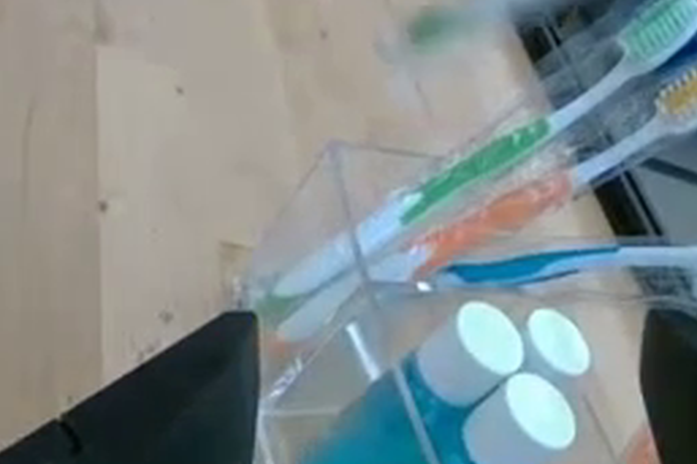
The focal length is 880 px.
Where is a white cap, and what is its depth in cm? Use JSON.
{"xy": [519, 430], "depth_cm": 22.5}
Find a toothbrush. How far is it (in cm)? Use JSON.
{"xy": [665, 25], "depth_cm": 26.7}
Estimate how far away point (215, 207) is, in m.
0.355
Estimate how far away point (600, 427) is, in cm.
38.9
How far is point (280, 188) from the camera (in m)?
0.383
